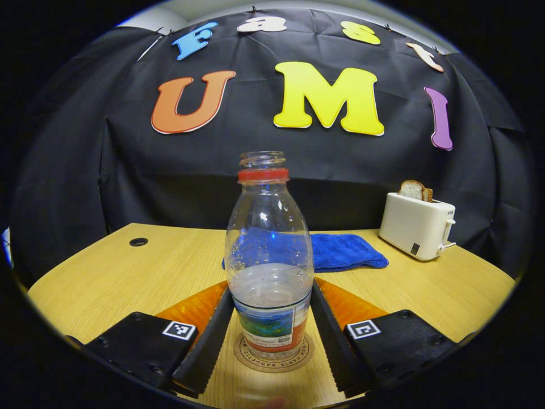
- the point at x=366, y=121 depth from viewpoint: 16.8 in
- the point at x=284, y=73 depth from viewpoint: 16.6 in
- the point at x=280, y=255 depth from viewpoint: 3.7 in
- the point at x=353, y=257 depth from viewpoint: 12.9 in
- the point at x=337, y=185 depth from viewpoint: 18.3 in
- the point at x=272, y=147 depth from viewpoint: 18.1 in
